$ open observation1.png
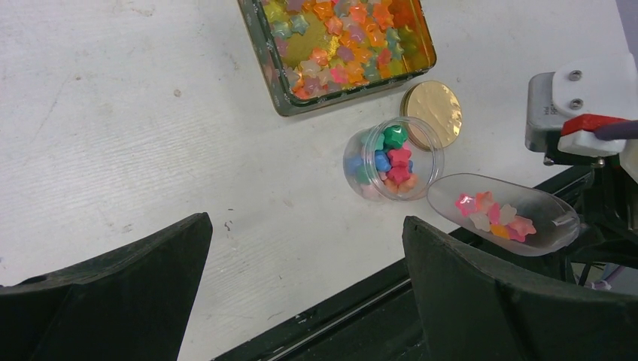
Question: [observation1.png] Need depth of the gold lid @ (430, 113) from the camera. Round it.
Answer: 15 inches.

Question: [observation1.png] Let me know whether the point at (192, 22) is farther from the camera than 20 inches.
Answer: No.

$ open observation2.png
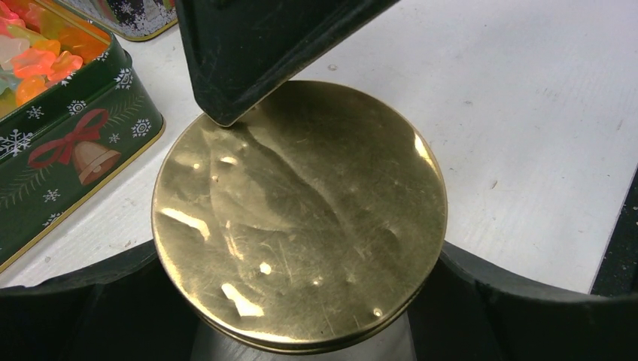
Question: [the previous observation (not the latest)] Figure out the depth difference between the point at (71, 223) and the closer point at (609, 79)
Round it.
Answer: 4 inches.

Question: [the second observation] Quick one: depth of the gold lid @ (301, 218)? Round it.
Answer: 3 inches.

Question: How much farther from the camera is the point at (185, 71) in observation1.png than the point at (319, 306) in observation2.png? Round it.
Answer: 9 inches.

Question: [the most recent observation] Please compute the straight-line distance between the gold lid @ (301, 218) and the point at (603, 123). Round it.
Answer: 8 inches.

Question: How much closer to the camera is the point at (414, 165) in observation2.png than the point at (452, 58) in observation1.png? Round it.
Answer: 13 inches.

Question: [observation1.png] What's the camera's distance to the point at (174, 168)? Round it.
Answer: 11 inches.

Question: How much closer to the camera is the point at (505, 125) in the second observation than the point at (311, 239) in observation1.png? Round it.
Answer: 6 inches.

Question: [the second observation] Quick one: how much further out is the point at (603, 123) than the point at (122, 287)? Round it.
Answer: 5 inches.

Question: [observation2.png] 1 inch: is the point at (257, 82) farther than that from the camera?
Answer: Yes.

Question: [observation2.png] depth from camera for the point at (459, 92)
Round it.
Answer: 8 inches.

